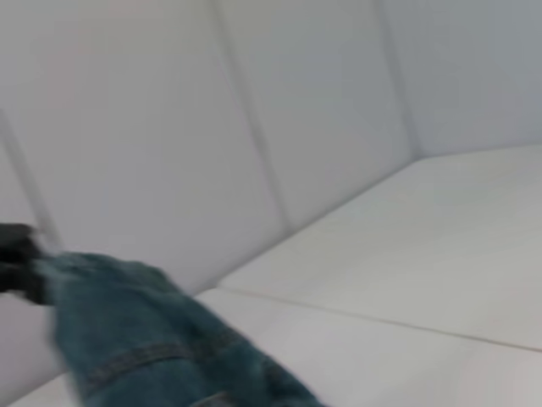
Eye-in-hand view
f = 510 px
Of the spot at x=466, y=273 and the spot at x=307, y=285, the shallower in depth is the spot at x=466, y=273.
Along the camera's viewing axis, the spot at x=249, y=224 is 35.8 in out.
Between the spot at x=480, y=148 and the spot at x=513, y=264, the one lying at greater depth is the spot at x=480, y=148.
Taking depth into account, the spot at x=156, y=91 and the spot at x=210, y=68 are 4.0 in apart.
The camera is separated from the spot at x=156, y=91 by 31.6 in.
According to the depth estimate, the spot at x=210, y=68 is 33.4 in from the camera.
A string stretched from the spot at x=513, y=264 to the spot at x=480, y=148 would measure 19.8 in.
